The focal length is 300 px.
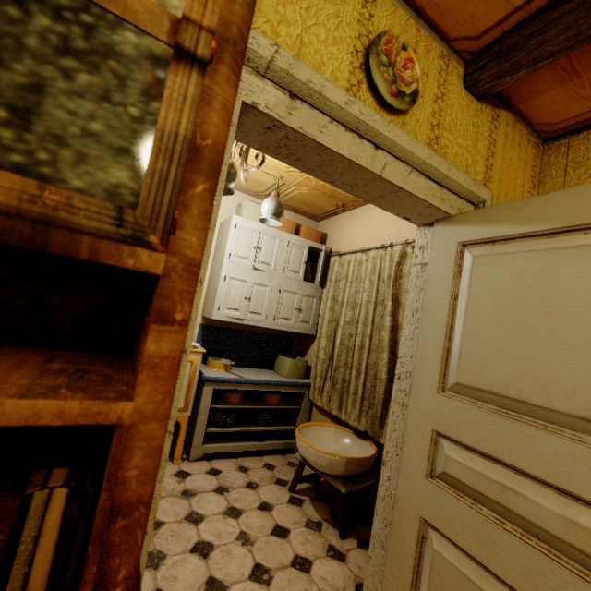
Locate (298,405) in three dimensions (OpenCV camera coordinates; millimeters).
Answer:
(38, 1290, 3453)

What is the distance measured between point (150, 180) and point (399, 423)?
1.52m

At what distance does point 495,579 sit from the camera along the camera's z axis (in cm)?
102

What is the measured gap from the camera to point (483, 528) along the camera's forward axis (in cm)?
106

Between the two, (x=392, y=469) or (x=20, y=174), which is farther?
(x=392, y=469)

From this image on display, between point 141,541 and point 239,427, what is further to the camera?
point 239,427

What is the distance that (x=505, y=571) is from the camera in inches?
38.8

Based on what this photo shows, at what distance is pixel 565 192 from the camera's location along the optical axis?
1.05 meters

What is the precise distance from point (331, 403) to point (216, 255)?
204 cm

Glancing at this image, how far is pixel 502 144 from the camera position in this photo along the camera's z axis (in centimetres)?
168

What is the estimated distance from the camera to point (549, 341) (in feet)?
3.29

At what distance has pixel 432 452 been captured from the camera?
4.22 feet

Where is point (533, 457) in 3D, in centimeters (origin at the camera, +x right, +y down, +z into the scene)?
(79, 54, 98)

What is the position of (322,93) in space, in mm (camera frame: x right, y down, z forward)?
(91, -673, 986)

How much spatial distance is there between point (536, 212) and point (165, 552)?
8.46 ft

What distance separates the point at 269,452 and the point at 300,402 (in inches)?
25.0

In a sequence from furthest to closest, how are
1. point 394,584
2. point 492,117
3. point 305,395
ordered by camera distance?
1. point 305,395
2. point 492,117
3. point 394,584

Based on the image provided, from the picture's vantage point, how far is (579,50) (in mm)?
1342

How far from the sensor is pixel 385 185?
4.08ft

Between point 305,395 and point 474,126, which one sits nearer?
point 474,126

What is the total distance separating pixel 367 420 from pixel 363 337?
2.44ft

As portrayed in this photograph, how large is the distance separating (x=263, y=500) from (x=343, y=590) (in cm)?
88

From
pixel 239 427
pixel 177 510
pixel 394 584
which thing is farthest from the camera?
pixel 239 427
